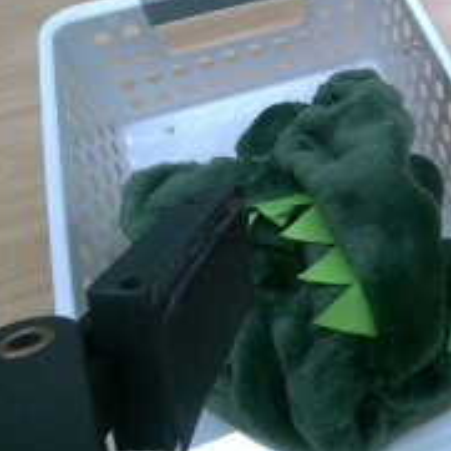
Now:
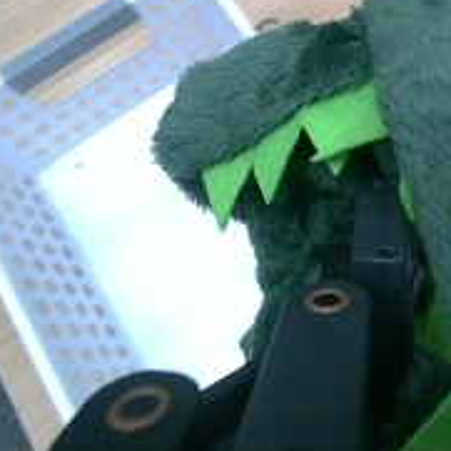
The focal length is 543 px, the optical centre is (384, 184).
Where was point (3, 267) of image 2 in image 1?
[65, 187]
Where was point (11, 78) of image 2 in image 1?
[150, 2]
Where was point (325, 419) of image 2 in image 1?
on the gripper
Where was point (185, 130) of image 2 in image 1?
moved
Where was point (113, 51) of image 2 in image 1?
[247, 31]
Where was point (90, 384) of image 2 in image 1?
hidden
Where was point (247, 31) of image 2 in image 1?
[424, 22]
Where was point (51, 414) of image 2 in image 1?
hidden
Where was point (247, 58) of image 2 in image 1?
moved
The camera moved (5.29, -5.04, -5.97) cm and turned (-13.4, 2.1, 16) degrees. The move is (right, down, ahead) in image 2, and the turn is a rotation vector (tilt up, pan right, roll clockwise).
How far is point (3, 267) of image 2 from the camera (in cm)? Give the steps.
In image 1: (65, 187)
Lens distortion: small
With the camera's turn undone = (65, 187) rotated by (13.4, -2.1, -16) degrees = (31, 153)
Parallax in y = 153 − 267 = -114 px
Pixels from centre = 153 − 184 = -31 px
Depth = (focal length × move down − pixels from centre × move ahead) ÷ parallax = (543 × (-5.04) − (-31) × (-5.97)) ÷ (-114) = (-2736.72 − 185.07) ÷ (-114) = -2921.79 ÷ (-114) = 25.6 cm
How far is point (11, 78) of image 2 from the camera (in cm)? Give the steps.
In image 1: (150, 2)
Lens distortion: small
With the camera's turn undone = (150, 2) rotated by (13.4, -2.1, -16) degrees = (36, -70)
Parallax in y = -70 − 78 = -148 px
Pixels from centre = -70 − 184 = -254 px
Depth = (focal length × move down − pixels from centre × move ahead) ÷ parallax = (543 × (-5.04) − (-254) × (-5.97)) ÷ (-148) = (-2736.72 − 1516.38) ÷ (-148) = -4253.1 ÷ (-148) = 28.7 cm
